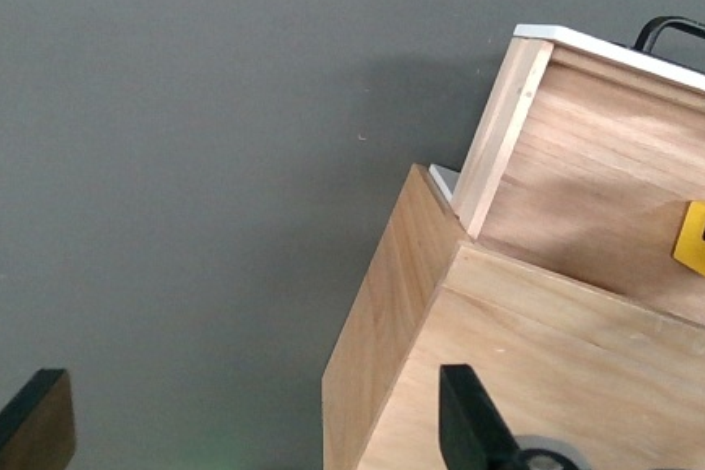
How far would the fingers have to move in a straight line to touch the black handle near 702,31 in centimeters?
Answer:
Roughly 42.1 cm.
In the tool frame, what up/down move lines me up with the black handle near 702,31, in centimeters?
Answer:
13.3 cm up.
